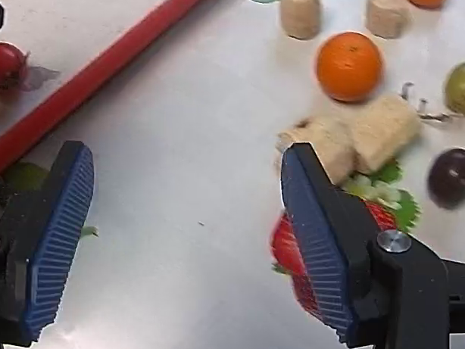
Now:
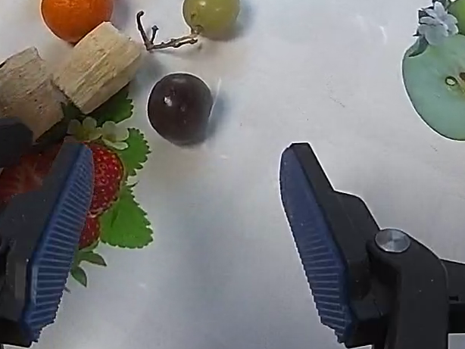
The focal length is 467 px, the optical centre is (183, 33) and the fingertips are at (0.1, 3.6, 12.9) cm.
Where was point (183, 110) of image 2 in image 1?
[463, 182]
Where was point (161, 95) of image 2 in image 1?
[446, 167]
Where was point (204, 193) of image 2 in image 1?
[455, 250]
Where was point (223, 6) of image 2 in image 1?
out of view
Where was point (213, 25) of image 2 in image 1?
out of view
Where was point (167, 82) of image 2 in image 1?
[450, 155]
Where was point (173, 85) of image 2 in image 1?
[456, 159]
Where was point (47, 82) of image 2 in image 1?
[348, 145]
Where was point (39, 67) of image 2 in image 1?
[343, 130]
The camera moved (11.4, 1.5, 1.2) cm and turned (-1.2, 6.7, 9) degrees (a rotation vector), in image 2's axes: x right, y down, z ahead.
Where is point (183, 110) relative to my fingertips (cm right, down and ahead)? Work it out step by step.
Match in image 1: (463, 182)
Lens distortion: too large to triangulate
Depth ≈ 17.7 cm
Right of the camera = (x - centre x) * depth / focal length = (183 - 183) * 17.7 / 467 = 0.0 cm
Down from the camera = (y - centre y) * depth / focal length = (110 - 33) * 17.7 / 467 = 2.9 cm
From the fingertips = (right, down, depth) - fingertips = (0.0, 2.9, 17.7) - (0.1, 3.6, 12.9) = (-0.1, -0.7, 4.8) cm
If I closed now, would that point be between the fingertips? no
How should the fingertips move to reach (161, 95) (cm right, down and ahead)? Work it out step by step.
Match in image 1: (446, 167)
Lens distortion: too large to triangulate
Depth ≈ 18.2 cm
Right of the camera = (x - centre x) * depth / focal length = (161 - 183) * 18.2 / 467 = -0.9 cm
Down from the camera = (y - centre y) * depth / focal length = (95 - 33) * 18.2 / 467 = 2.4 cm
From the fingertips = (right, down, depth) - fingertips = (-0.9, 2.4, 18.2) - (0.1, 3.6, 12.9) = (-1.0, -1.2, 5.3) cm
If I closed now, would that point be between the fingertips? no
